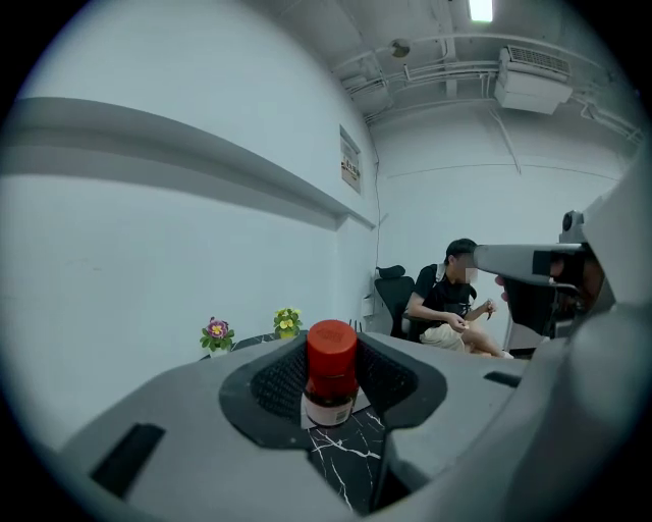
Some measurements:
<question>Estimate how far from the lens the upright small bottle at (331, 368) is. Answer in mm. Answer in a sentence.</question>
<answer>The photo places the upright small bottle at (331, 368) at a depth of 81 mm.</answer>
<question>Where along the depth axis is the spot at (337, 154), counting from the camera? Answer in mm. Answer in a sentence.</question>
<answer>The distance from the camera to the spot at (337, 154) is 1027 mm.</answer>
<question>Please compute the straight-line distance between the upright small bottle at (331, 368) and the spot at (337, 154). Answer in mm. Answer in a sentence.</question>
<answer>From the upright small bottle at (331, 368) to the spot at (337, 154) it is 1280 mm.</answer>
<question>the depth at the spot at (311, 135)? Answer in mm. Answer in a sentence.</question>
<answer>In camera coordinates, the spot at (311, 135) has a depth of 762 mm.</answer>
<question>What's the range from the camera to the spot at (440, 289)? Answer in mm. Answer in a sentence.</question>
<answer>The photo places the spot at (440, 289) at a depth of 918 mm.</answer>
